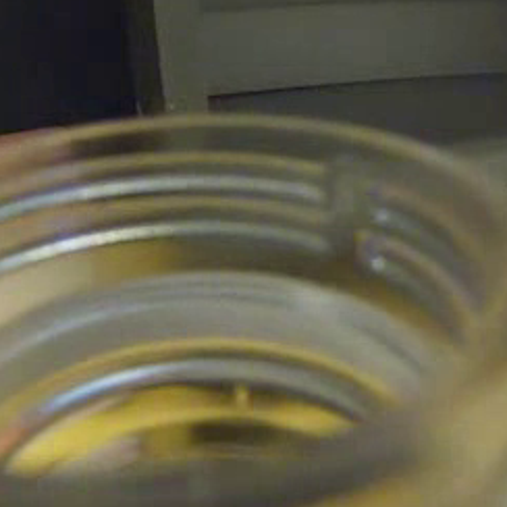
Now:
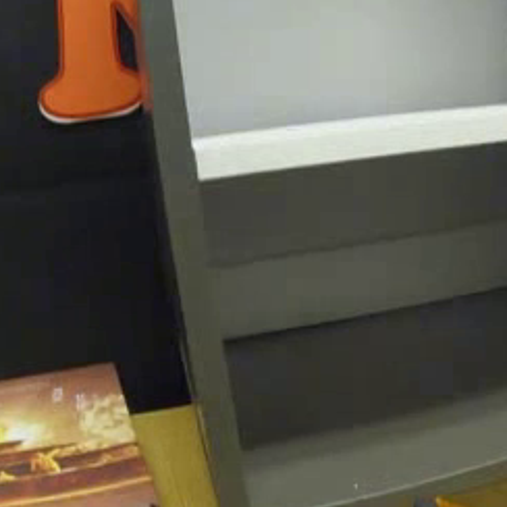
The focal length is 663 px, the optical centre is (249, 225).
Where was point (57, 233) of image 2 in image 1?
[6, 11]
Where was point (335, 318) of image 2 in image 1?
[314, 87]
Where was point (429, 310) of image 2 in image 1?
[420, 86]
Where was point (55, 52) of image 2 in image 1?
out of view
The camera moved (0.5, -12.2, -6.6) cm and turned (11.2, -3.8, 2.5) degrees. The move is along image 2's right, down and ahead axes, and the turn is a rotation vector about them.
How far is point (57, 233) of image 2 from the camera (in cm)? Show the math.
Match in image 1: (6, 11)
Lens distortion: too large to triangulate
Depth ≈ 72.2 cm
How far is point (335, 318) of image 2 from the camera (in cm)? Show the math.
Match in image 1: (314, 87)
Lens distortion: too large to triangulate
Depth ≈ 59.3 cm
